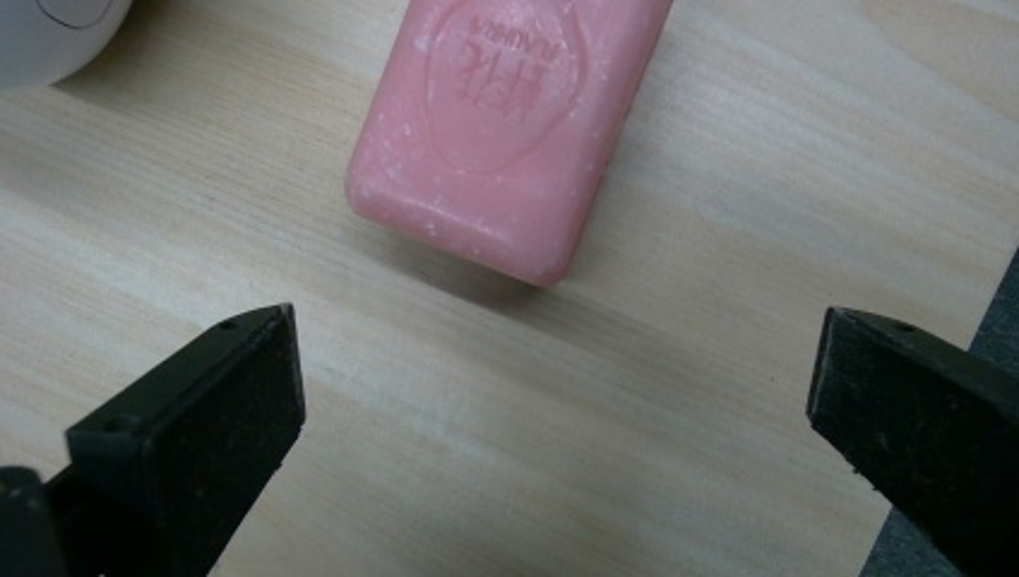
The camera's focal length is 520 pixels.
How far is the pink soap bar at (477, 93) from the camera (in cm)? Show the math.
Actual size: about 5.1 cm
Opposite edges: (390, 59), (611, 147)
Size in the image = sqrt((611 - 390)^2 + (147 - 59)^2) = 238 px
Depth = focal length * actual size / size in the image = 520 * 5.1 / 238 = 11.1 cm
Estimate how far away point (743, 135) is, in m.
0.13
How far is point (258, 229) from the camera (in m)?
0.15
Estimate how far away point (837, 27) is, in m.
0.13
